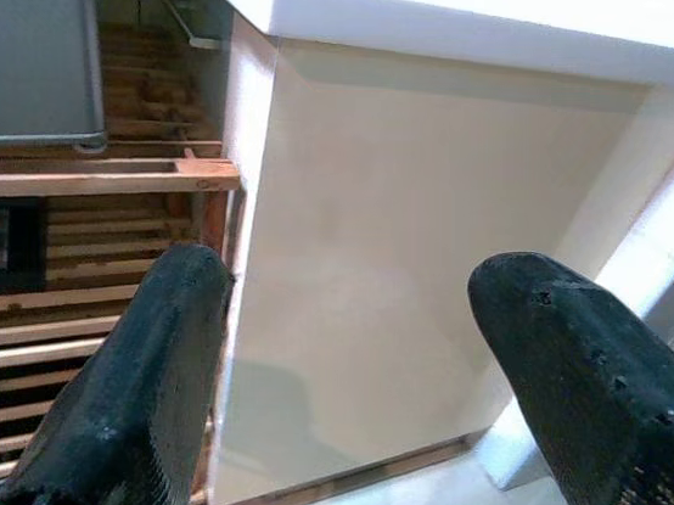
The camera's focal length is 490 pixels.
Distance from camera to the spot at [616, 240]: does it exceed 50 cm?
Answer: Yes
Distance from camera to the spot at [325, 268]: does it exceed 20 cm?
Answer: Yes
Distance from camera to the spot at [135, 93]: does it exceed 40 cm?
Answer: Yes
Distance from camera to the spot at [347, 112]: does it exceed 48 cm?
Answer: No
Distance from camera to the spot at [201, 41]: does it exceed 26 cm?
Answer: Yes
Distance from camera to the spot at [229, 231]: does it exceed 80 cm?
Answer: No
